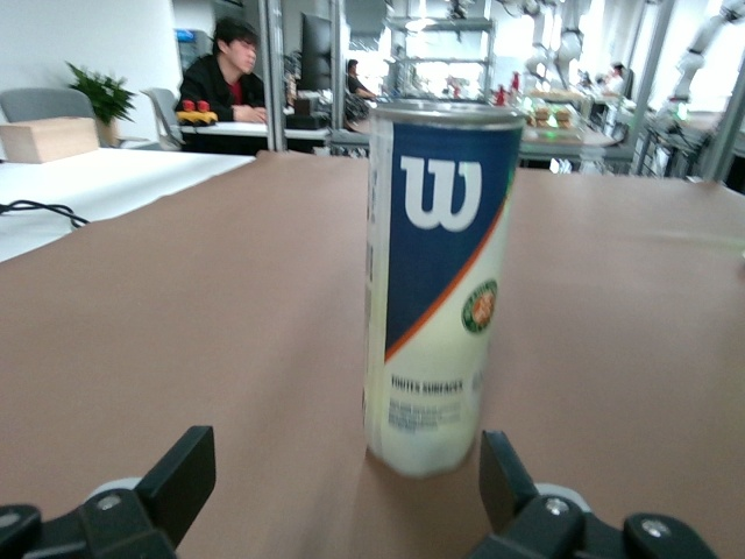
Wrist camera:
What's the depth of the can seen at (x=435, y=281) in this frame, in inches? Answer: 8.4
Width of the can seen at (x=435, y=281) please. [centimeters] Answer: 6.7
